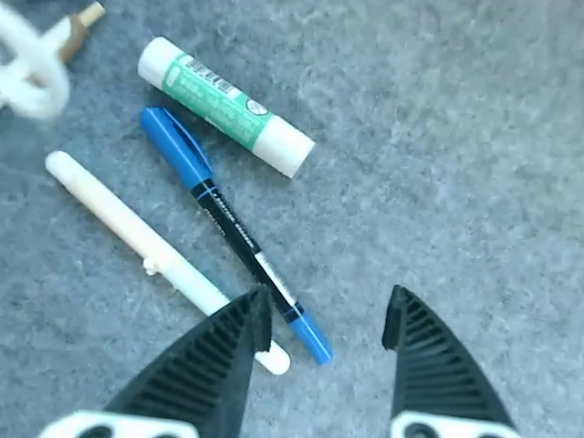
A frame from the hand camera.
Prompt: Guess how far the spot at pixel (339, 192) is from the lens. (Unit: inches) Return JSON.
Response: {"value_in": 7.7}

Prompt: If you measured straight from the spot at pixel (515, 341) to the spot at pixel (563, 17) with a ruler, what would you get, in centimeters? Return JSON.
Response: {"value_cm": 16.0}

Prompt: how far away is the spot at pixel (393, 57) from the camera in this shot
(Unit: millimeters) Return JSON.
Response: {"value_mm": 195}

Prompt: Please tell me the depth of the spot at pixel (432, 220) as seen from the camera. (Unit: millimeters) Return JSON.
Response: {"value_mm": 198}

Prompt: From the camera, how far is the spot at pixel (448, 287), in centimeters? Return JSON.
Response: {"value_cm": 19.9}

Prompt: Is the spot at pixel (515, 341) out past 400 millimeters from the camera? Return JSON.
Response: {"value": false}

